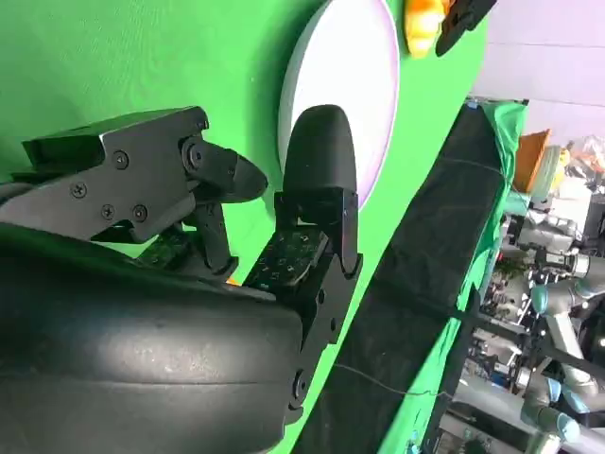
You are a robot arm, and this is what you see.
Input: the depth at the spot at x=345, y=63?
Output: roughly 279 mm
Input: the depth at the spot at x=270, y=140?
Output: roughly 238 mm
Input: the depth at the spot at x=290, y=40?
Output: roughly 230 mm
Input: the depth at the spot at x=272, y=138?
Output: roughly 239 mm
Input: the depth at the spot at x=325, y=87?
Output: roughly 268 mm
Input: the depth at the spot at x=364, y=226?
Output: roughly 409 mm
